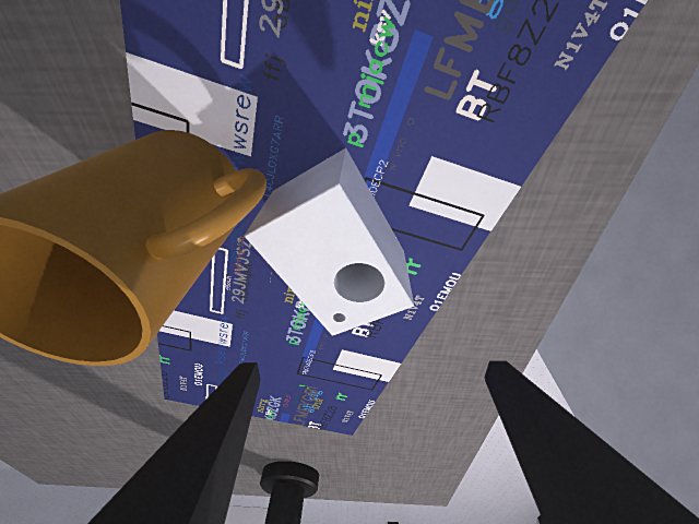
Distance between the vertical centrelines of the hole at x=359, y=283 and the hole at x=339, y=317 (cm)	3.0
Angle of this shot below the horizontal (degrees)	54
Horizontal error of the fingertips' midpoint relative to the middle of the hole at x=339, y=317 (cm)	3.9
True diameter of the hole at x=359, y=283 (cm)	2.8
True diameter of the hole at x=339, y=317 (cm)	0.8
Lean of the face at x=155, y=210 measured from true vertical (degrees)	0
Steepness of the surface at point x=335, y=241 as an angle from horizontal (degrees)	0
